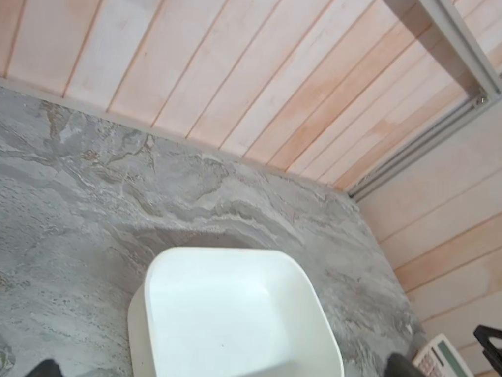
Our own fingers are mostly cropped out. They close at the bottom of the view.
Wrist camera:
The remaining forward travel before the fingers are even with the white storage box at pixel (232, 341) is 20cm.
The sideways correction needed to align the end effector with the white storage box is 1cm right.
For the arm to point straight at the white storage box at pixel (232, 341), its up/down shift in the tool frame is 23cm down.
